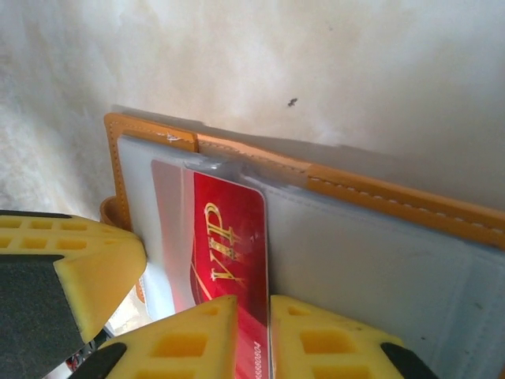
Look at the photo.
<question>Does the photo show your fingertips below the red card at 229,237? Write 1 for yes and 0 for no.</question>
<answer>1</answer>
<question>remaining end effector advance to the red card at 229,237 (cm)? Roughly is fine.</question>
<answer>1 centimeter</answer>
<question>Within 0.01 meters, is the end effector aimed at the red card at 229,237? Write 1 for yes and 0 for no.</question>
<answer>0</answer>
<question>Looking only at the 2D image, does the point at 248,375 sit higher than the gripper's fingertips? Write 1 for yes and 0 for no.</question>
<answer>0</answer>
